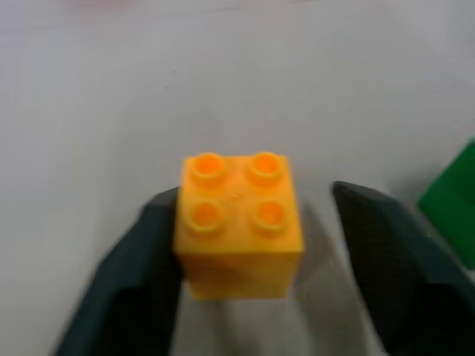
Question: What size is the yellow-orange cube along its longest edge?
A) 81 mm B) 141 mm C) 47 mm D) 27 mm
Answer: C

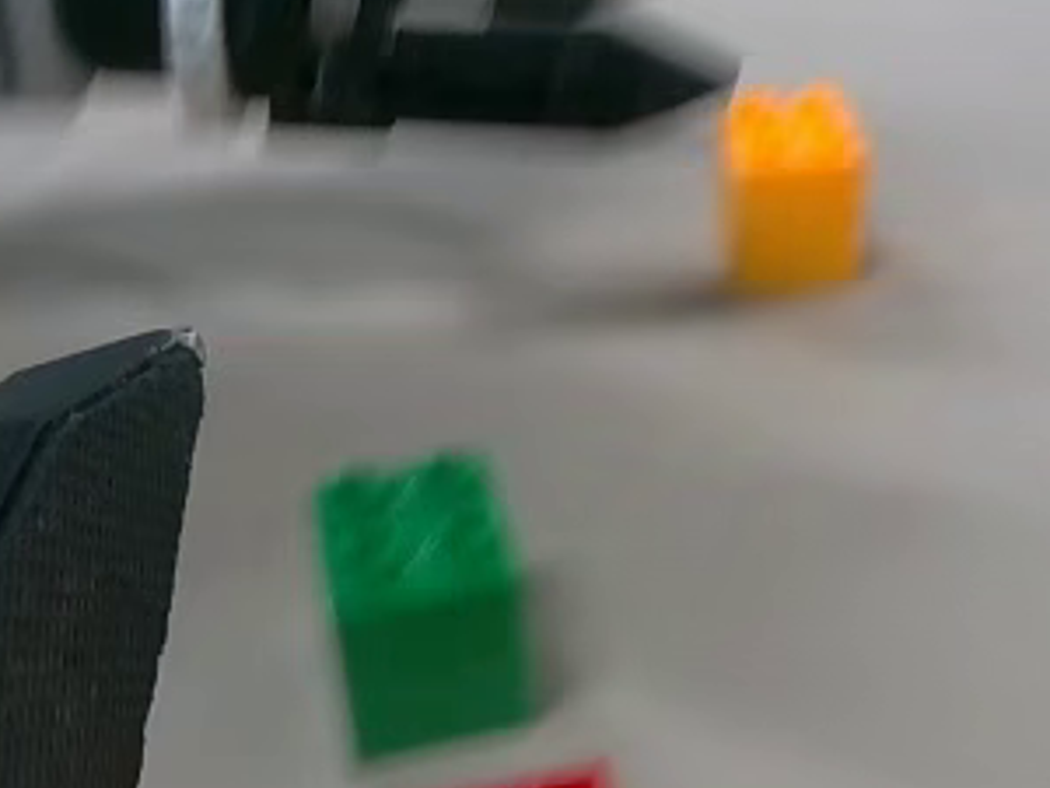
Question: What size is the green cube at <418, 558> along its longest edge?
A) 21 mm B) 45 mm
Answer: B

